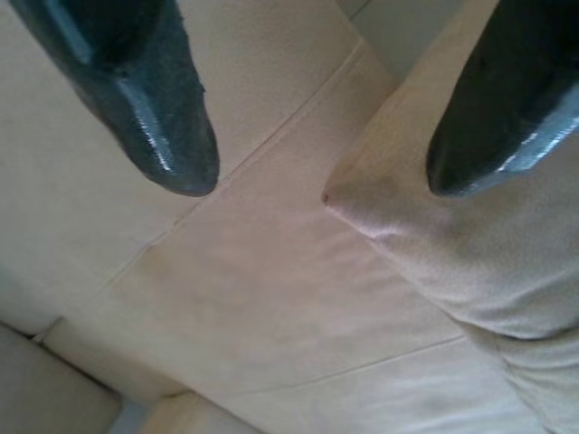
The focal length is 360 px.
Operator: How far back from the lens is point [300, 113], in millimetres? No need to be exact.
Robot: 254 mm.
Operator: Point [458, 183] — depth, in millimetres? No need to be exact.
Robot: 94 mm.
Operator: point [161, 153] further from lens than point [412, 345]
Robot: No.
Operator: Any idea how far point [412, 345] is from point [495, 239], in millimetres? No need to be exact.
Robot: 284 mm.
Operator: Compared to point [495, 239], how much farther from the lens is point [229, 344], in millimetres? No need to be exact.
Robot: 385 mm.
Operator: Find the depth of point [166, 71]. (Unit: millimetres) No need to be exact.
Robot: 61 mm.
